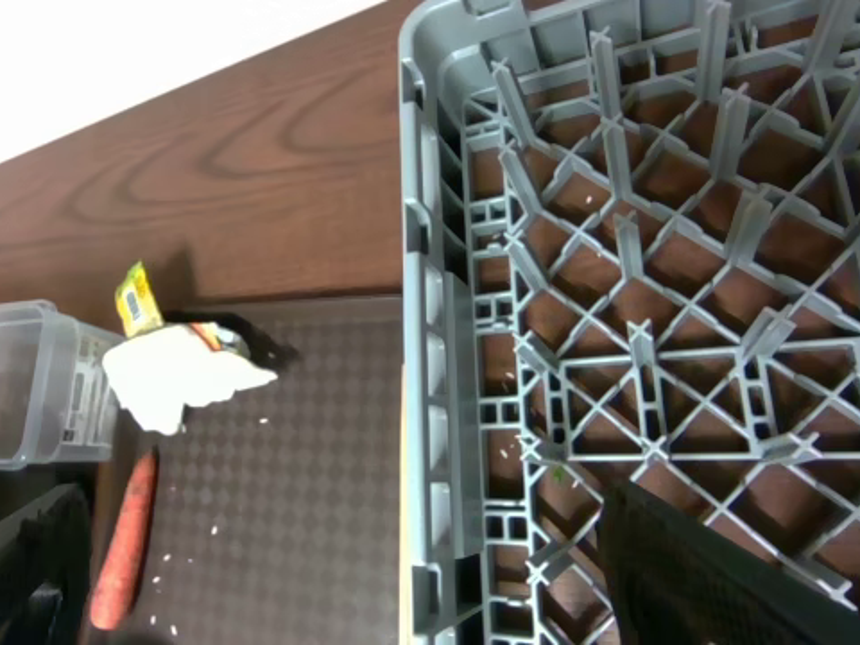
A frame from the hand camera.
<question>If this image is rotated 90 degrees clockwise, would the carrot at (135,520) end up above or below the gripper?</question>
<answer>above</answer>
<question>On which side should I place a label so it stays clear of the carrot at (135,520), right or left?</question>
<answer>right</answer>
